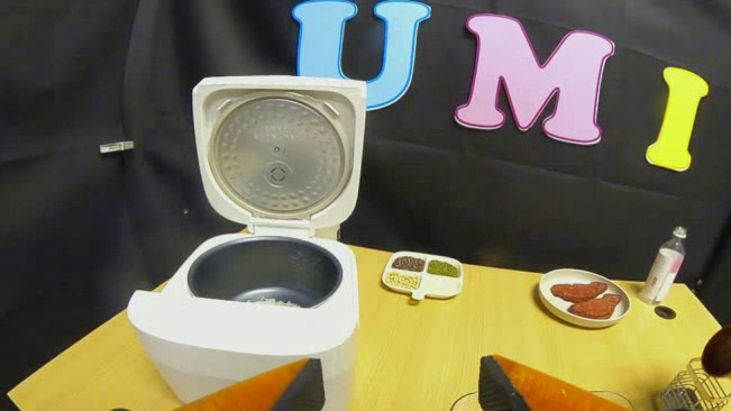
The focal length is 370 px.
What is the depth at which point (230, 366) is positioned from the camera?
0.894 ft

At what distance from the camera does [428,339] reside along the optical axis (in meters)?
0.52

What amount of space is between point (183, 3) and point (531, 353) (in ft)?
4.08

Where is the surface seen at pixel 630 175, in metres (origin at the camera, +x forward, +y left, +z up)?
(0.677, -0.623, 0.079)

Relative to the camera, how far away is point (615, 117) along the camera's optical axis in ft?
2.13

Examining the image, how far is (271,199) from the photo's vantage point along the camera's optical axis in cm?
53.3

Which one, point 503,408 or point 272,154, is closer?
point 503,408

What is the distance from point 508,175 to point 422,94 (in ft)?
0.94

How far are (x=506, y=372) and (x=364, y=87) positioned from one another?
41.1 centimetres

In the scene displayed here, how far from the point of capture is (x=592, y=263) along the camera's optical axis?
30.13 inches

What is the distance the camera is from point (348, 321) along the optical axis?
30.9cm

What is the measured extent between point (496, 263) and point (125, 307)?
3.629ft

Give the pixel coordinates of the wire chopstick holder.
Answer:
[697, 391]

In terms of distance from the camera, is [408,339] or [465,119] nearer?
[408,339]

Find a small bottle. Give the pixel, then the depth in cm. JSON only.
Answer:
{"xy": [664, 264], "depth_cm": 53.0}

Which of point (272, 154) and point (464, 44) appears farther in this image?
point (464, 44)

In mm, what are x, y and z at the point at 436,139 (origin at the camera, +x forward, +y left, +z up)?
(789, -159, 169)

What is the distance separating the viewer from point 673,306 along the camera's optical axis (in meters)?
0.54

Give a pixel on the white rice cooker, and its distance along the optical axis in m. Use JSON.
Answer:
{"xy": [250, 316], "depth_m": 0.299}

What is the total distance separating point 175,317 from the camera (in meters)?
0.29
